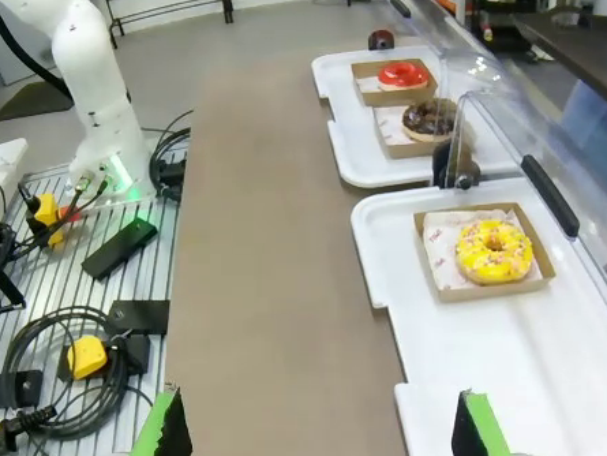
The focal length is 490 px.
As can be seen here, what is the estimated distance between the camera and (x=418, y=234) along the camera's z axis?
0.60 meters

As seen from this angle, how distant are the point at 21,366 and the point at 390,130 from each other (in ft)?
2.38

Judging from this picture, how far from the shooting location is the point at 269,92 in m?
0.96

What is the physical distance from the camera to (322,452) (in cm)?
43.2

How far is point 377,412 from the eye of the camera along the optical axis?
45.6 cm

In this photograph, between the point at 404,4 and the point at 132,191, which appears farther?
the point at 132,191

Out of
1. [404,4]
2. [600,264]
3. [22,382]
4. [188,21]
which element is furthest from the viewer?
[188,21]

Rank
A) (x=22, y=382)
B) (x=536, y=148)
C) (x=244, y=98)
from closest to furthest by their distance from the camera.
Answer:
1. (x=536, y=148)
2. (x=22, y=382)
3. (x=244, y=98)

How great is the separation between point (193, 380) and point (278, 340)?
10.4 centimetres

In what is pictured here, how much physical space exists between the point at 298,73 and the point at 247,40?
2.94 m

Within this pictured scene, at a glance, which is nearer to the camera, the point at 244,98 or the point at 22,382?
the point at 22,382

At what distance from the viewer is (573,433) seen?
0.40 meters

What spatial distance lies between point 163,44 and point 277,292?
3.87m

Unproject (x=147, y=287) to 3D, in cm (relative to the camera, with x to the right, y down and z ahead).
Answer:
(-26.7, 10.0, 81.8)

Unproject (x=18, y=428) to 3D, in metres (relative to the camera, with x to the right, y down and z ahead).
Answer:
(-0.411, 0.280, 0.586)

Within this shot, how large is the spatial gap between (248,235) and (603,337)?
46.4 centimetres

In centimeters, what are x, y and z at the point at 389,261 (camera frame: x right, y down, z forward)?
(10.3, 4.0, 58.7)

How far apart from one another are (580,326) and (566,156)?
19.3 cm

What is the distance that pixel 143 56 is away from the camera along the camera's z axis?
12.331 feet

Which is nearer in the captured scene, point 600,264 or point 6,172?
point 600,264

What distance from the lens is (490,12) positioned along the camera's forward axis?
296.5 centimetres

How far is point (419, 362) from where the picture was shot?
483 mm

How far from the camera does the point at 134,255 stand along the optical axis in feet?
2.88
